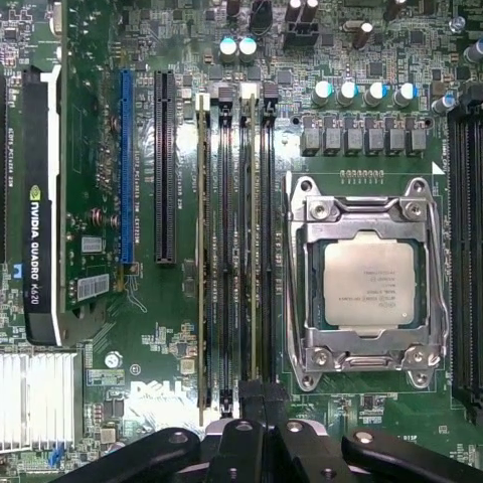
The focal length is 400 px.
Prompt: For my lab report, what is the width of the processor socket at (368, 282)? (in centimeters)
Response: About 4 cm, judging by the image.

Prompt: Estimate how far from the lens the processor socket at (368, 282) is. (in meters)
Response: Approximately 0.19 m.

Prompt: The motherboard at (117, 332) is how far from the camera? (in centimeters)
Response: Around 19 cm.

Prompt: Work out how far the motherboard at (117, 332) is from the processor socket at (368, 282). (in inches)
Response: Best guess: 5 in.

